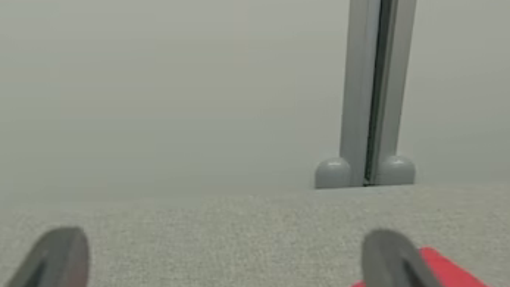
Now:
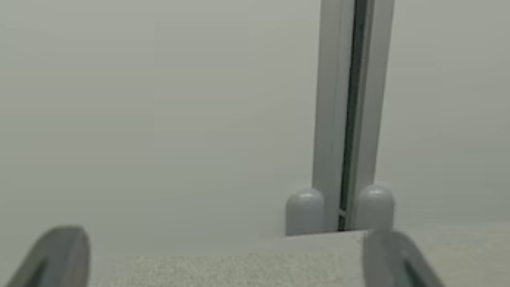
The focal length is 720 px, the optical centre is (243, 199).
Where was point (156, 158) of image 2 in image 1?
[199, 126]
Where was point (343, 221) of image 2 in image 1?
[368, 180]
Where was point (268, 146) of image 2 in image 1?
[300, 117]
